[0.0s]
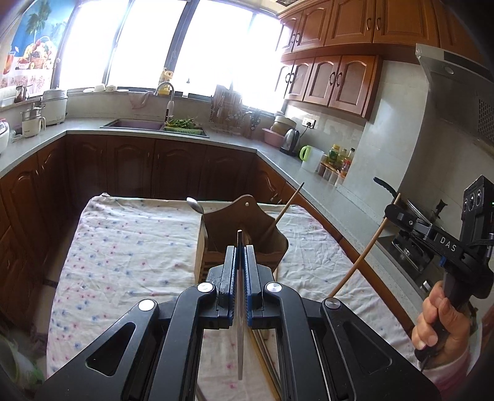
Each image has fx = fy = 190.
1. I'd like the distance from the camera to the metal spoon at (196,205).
Somewhere near 30.1 cm.
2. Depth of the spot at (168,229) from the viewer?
About 45.6 cm.
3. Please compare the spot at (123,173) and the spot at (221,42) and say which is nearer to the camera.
The spot at (123,173) is closest.
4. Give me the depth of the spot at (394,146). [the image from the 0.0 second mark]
It's roughly 65.9 cm from the lens.
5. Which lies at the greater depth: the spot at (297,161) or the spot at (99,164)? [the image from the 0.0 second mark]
The more distant is the spot at (297,161).
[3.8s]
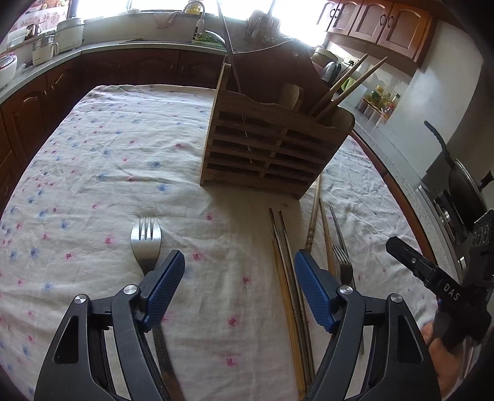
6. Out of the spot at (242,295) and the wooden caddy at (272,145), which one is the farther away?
My answer is the wooden caddy at (272,145).
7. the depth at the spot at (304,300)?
16.5 cm or so.
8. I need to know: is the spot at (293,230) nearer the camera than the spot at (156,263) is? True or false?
False
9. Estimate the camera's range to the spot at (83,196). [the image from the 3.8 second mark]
16.1 cm.
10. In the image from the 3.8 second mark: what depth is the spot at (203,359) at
11.0 cm.
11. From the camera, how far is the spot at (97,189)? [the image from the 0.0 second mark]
It's 112.7 cm away.
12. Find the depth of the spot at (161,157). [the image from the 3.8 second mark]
Depth: 23.0 cm.
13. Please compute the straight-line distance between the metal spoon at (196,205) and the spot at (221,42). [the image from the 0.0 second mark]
About 196.0 cm.
